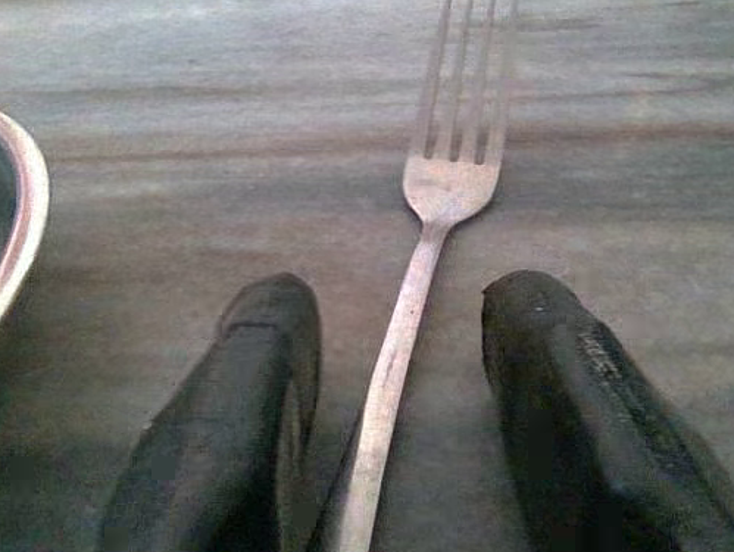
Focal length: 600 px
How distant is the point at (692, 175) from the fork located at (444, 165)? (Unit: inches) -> 2.3 in.
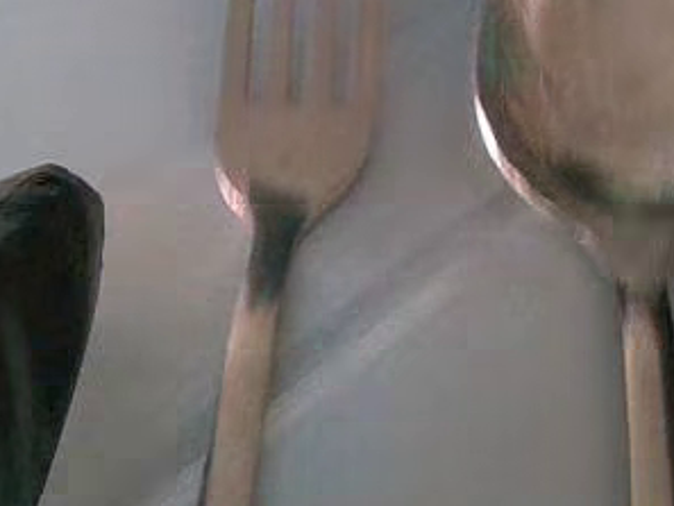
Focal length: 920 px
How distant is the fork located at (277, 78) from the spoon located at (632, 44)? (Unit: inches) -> 1.9 in.
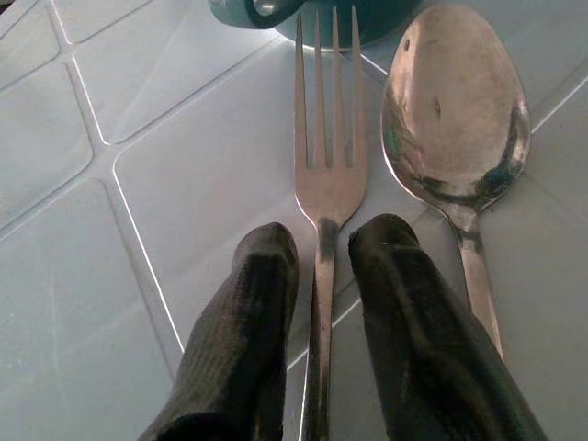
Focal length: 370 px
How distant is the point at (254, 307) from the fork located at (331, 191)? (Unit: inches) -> 2.2 in.
